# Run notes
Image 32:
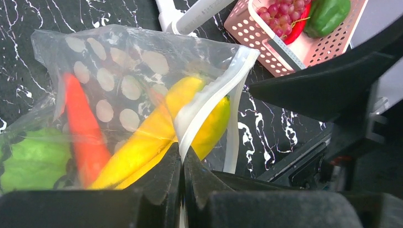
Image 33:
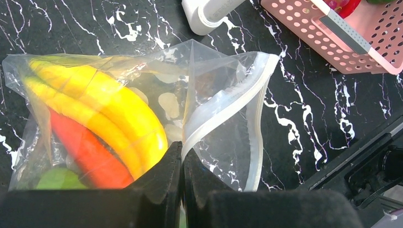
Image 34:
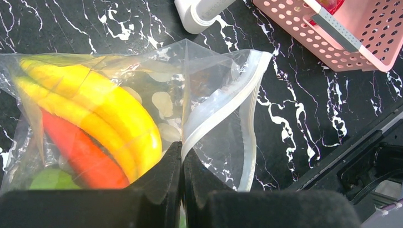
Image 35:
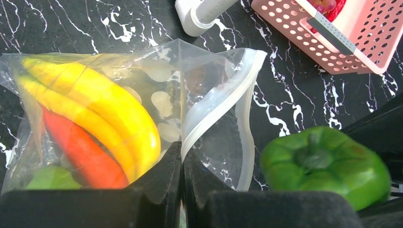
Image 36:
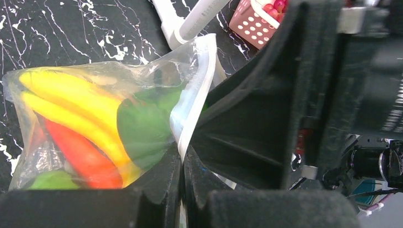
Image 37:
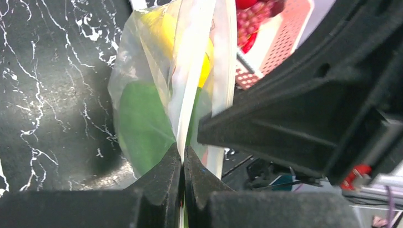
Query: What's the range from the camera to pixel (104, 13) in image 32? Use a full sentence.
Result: Looking through the camera, pixel (104, 13) in image 32 is about 0.339 metres away.
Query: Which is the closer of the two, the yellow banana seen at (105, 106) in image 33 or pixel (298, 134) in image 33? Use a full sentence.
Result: Out of the yellow banana seen at (105, 106) in image 33 and pixel (298, 134) in image 33, closest to the camera is the yellow banana seen at (105, 106) in image 33.
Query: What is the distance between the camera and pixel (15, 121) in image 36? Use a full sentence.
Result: Measured from the camera, pixel (15, 121) in image 36 is 0.283 metres away.
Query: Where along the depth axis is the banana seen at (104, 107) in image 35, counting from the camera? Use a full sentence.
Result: The camera is separated from the banana seen at (104, 107) in image 35 by 0.234 metres.
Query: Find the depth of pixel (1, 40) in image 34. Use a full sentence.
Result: Pixel (1, 40) in image 34 has a depth from the camera of 0.247 metres.
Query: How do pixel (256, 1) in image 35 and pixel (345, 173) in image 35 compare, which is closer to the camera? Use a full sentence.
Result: Measured from the camera, the closer of pixel (256, 1) in image 35 and pixel (345, 173) in image 35 is pixel (345, 173) in image 35.
